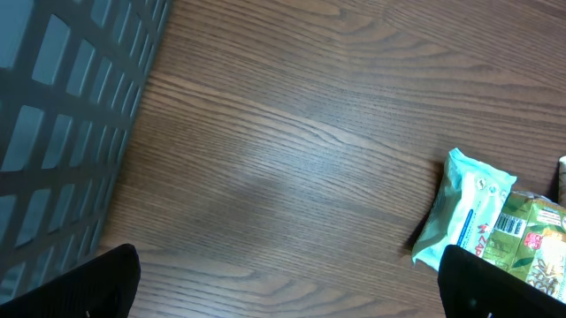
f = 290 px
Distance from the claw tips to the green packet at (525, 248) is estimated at 12.7 inches.
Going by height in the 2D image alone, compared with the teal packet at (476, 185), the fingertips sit lower.
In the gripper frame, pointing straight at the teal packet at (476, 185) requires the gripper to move down.
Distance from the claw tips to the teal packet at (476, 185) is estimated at 10.5 inches.
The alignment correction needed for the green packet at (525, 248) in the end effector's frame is 9.8 inches right and 5.4 inches down.
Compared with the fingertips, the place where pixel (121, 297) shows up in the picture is lower.
